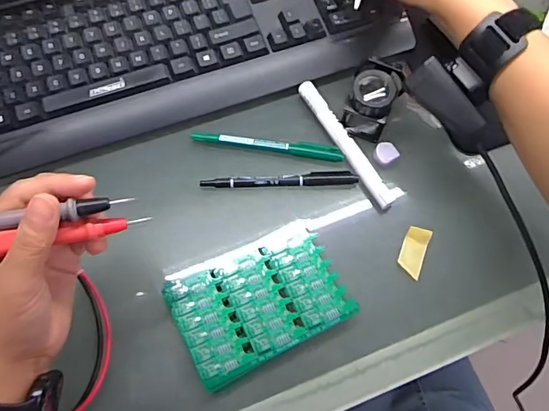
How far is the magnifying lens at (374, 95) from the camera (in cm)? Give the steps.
Opposite edges: (387, 62), (361, 138)
Physical span ≈ 7.2 cm
Span in the image = √((387 - 361)² + (138 - 62)²) = 80 px
Focal length ≈ 470 px
Depth = focal length × physical span / span in the image = 470 × 7.2 / 80 = 42.3 cm
